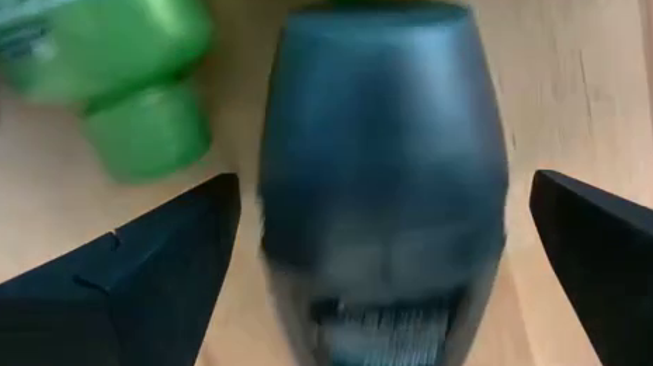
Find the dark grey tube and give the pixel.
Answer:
[384, 150]
